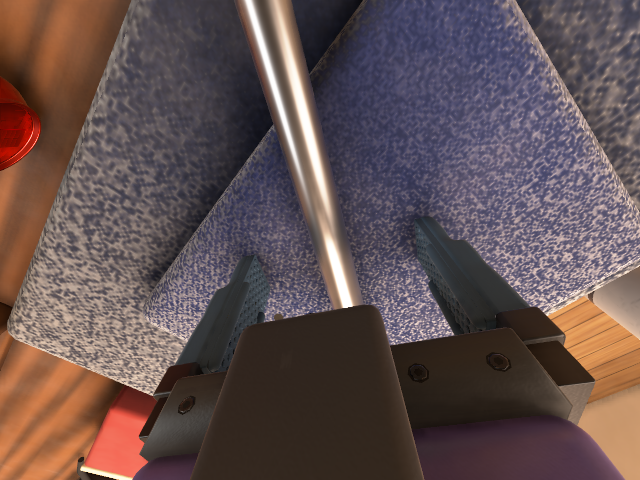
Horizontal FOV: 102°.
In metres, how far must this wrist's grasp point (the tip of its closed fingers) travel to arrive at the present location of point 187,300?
0.108

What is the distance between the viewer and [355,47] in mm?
108

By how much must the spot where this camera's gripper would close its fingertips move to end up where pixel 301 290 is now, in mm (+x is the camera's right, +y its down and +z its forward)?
(-22, 24, 14)

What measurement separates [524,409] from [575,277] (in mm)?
166

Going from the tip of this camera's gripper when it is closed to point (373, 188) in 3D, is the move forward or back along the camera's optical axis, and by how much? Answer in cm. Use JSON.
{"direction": "back", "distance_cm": 2.1}

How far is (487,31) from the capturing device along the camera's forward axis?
10.4 centimetres

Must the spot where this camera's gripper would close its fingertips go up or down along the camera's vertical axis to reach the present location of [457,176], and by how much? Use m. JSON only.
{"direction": "up", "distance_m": 0.043}

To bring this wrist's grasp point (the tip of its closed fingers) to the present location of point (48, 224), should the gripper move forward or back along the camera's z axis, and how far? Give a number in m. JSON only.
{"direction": "forward", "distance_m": 0.028}

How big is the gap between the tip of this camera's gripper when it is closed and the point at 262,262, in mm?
46

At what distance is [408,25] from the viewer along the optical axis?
0.338ft

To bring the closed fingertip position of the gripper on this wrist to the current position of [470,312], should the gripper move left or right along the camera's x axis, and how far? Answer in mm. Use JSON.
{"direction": "right", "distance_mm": 39}

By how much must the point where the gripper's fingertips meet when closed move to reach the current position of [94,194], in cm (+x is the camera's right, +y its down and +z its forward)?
(-15.8, -4.0, 1.2)

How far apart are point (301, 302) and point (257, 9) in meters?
0.150

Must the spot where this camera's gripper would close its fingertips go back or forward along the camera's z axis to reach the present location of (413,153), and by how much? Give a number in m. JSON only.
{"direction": "back", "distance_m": 0.030}

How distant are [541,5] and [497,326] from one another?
0.149 meters

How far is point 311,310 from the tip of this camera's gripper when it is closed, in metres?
0.048

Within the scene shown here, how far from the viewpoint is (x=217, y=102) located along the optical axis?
0.465ft

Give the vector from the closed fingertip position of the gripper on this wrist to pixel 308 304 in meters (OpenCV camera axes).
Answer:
(-0.018, 0.034, 0.020)

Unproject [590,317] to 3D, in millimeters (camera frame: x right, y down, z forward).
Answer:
(1264, 362, 1207)

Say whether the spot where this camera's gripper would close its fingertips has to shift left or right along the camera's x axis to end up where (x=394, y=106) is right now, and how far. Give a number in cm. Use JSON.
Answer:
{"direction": "right", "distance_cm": 2.4}
